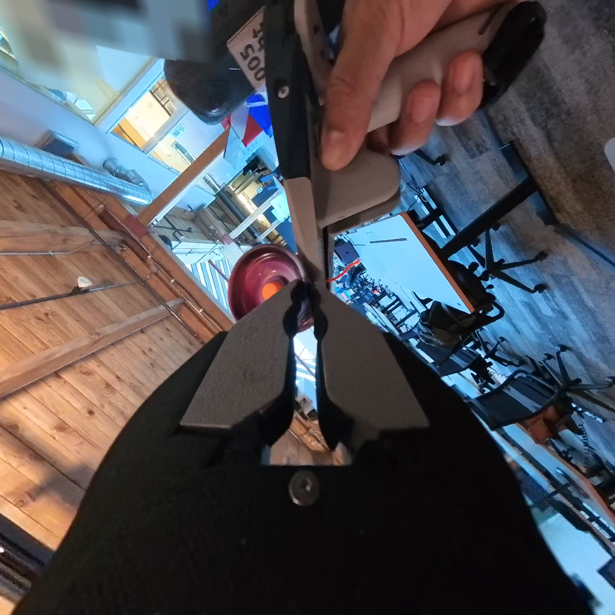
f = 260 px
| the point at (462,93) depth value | 0.13 metres |
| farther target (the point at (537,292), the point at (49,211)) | the point at (49,211) |
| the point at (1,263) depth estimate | 2.37 metres |
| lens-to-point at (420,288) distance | 2.15 metres |
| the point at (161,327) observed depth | 3.64 metres |
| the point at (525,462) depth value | 3.88 metres |
